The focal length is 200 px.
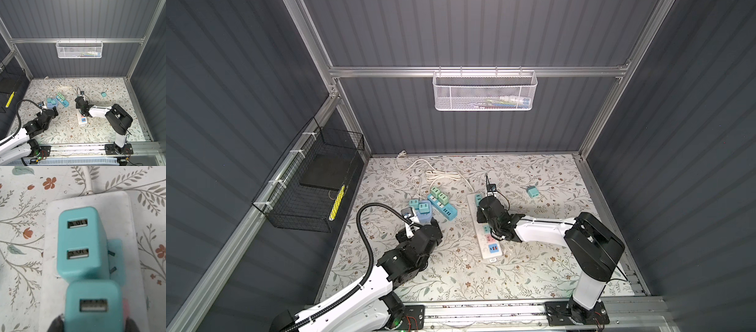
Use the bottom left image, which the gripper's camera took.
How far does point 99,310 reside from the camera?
92 mm

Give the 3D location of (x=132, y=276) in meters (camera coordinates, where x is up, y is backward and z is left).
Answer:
(-0.018, -0.151, -0.036)

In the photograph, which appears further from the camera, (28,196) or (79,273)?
(28,196)

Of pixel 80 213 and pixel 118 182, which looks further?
pixel 118 182

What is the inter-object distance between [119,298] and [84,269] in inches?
1.05

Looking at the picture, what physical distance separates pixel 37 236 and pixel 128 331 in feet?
0.479

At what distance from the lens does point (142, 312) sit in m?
0.143

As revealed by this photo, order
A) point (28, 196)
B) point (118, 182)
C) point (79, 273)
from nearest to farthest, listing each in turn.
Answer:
point (79, 273), point (118, 182), point (28, 196)

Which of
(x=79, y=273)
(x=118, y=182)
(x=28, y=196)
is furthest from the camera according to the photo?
(x=28, y=196)

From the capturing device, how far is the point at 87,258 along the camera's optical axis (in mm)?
114

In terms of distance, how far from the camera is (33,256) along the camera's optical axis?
0.683 feet

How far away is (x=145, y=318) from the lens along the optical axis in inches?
5.61

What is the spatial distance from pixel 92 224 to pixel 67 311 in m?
0.048

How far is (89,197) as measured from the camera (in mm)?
180

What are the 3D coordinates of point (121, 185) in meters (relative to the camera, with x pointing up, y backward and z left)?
(0.064, -0.209, -0.041)

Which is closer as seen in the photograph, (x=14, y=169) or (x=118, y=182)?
(x=118, y=182)

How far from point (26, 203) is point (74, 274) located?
0.468 ft

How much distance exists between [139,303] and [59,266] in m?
0.065

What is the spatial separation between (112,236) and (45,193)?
0.350ft

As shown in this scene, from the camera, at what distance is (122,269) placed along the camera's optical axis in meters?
0.154

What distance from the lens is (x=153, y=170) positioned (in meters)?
0.205

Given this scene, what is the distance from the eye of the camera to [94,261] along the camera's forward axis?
112 millimetres

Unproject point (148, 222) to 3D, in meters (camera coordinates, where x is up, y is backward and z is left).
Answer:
(0.025, -0.190, -0.064)
